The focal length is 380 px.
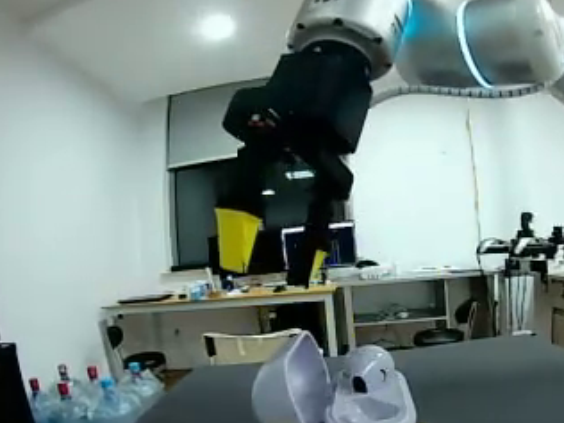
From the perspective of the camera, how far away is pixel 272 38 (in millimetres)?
2480

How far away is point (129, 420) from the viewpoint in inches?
54.59

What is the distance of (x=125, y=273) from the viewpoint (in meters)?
2.801

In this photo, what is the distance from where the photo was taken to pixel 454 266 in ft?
8.181

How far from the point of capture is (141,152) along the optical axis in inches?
126.84

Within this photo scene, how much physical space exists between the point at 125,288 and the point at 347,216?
180.8 centimetres

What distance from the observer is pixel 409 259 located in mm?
2618

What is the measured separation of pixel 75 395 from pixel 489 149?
124.69 inches

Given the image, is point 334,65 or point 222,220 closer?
point 222,220

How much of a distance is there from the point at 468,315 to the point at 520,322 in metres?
0.624

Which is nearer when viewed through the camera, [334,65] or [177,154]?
[334,65]

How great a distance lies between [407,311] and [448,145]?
132.7cm

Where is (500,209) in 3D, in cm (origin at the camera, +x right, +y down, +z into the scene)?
(164.1, -6.8, 252.5)

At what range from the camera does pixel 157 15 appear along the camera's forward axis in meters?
2.037

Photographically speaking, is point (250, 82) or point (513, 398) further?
point (250, 82)

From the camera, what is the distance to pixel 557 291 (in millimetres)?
1580

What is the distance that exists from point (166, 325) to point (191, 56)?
2.064 meters

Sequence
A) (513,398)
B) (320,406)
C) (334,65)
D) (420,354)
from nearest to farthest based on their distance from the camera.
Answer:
1. (320,406)
2. (334,65)
3. (513,398)
4. (420,354)

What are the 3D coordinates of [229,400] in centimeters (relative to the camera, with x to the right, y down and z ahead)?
(-8.6, 26.2, 48.6)

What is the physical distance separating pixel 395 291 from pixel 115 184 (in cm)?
232.6

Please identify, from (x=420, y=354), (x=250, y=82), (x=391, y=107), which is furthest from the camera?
(x=250, y=82)

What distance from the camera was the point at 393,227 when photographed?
2.687 m

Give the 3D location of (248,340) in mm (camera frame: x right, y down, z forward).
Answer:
(-138, 484, 1387)
